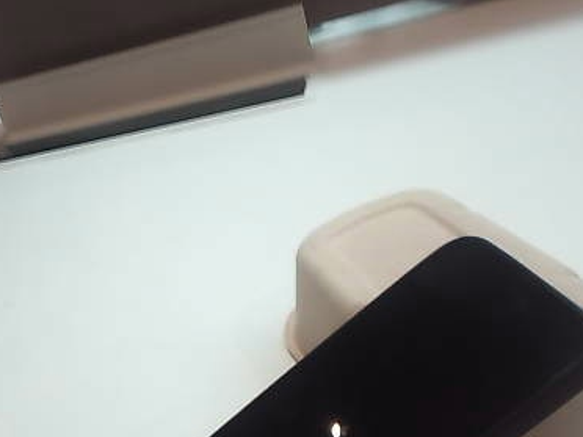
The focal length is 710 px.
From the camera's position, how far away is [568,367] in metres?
0.208

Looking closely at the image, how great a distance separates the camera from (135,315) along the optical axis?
0.418m

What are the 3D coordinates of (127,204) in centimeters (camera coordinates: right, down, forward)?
(-13.1, -1.2, 56.3)

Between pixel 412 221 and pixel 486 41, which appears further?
pixel 486 41

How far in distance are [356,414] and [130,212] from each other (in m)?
0.353

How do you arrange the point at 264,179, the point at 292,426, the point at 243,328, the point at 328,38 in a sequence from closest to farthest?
1. the point at 292,426
2. the point at 243,328
3. the point at 264,179
4. the point at 328,38

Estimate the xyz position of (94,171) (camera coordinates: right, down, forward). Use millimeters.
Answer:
(-180, -44, 645)

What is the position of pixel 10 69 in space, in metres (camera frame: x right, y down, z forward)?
(-0.328, -0.174, 0.824)

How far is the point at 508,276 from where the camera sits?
0.244m

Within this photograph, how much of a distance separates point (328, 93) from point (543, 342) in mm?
462

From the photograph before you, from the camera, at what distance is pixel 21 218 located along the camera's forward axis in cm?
59.7

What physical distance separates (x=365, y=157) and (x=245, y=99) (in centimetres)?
21.5

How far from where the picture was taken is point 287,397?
0.843 feet

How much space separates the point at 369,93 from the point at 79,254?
282 millimetres

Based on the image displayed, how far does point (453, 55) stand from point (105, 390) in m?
0.433

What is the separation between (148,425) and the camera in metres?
0.332

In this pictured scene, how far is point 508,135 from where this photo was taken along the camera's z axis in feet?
1.613

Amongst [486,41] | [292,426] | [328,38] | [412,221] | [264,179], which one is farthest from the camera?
[328,38]

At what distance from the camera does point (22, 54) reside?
811mm

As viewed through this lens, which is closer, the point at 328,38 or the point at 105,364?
the point at 105,364

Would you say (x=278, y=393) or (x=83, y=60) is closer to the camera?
(x=278, y=393)

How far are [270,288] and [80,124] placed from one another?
458 mm

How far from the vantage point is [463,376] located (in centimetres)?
22.3
